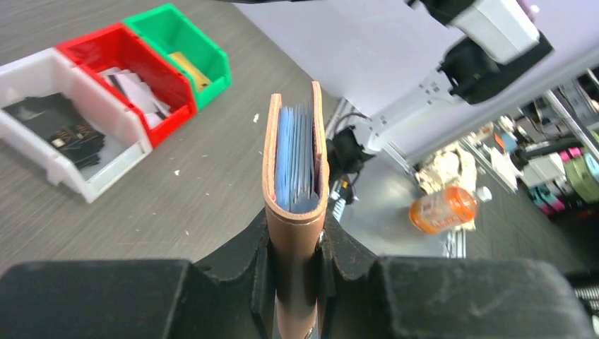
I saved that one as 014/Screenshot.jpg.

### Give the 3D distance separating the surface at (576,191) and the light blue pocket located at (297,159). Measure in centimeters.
The surface at (576,191) and the light blue pocket located at (297,159) are 515 cm apart.

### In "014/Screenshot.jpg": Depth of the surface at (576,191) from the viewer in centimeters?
Looking through the camera, the surface at (576,191) is about 384 cm away.

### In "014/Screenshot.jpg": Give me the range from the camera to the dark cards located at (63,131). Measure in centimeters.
Along the camera's viewing axis, the dark cards located at (63,131) is 43 cm out.

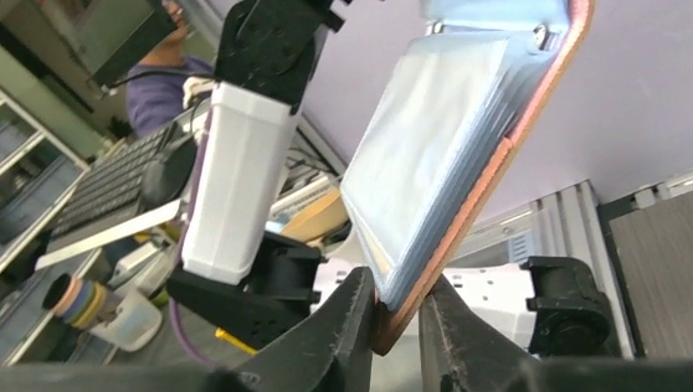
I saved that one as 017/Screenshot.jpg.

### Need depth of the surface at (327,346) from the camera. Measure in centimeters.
The depth of the surface at (327,346) is 9 cm.

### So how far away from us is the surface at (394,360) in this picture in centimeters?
The depth of the surface at (394,360) is 73 cm.

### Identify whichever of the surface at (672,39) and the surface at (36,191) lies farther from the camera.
Between the surface at (672,39) and the surface at (36,191), the more distant from the lens is the surface at (36,191).

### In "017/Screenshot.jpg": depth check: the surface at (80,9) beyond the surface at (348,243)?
no

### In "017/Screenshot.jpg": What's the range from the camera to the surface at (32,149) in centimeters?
The surface at (32,149) sits 396 cm from the camera.

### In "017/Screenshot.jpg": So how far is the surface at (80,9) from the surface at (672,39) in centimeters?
The surface at (80,9) and the surface at (672,39) are 69 cm apart.

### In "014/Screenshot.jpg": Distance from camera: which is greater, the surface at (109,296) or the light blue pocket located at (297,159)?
Between the surface at (109,296) and the light blue pocket located at (297,159), the more distant from the lens is the light blue pocket located at (297,159).

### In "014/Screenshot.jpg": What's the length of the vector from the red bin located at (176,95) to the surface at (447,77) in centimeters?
The 3D distance between the red bin located at (176,95) and the surface at (447,77) comes to 47 cm.

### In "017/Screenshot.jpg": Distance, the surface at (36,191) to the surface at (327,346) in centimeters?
Between the surface at (36,191) and the surface at (327,346), the distance is 433 cm.

